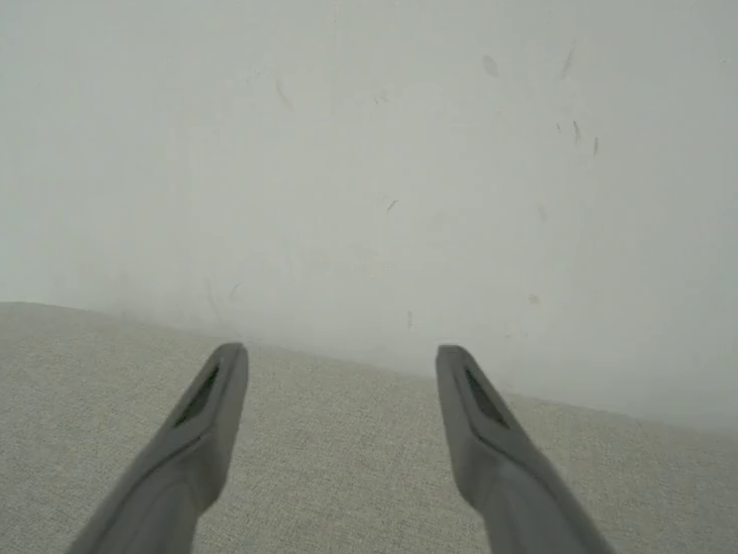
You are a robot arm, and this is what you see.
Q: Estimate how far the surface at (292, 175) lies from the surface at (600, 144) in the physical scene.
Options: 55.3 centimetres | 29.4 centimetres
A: 29.4 centimetres
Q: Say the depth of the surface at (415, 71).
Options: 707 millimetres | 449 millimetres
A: 449 millimetres
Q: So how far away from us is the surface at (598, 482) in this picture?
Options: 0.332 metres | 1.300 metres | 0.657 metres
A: 0.332 metres
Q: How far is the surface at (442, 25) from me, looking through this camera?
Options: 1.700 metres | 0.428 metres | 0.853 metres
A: 0.428 metres
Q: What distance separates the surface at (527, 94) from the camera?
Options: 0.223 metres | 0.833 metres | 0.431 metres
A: 0.431 metres
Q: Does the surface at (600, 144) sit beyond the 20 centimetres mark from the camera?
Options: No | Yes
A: Yes
